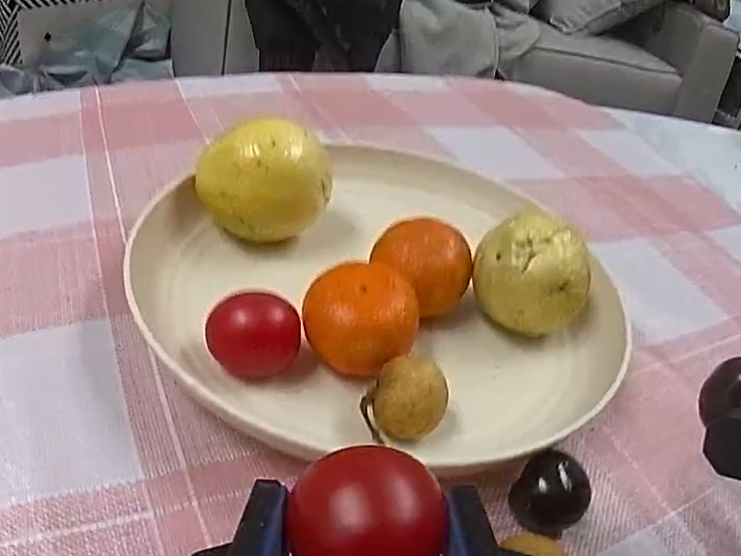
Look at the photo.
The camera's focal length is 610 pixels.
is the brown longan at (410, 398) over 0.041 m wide no
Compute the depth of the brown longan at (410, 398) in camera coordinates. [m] Looks like 0.179 m.
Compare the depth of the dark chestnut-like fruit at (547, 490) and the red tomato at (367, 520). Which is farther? My answer is the dark chestnut-like fruit.
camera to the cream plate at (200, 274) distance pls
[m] I'd estimate 0.237 m.
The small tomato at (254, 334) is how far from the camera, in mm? Approximately 187 mm.
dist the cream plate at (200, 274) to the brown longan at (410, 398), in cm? Close to 10.7 cm.
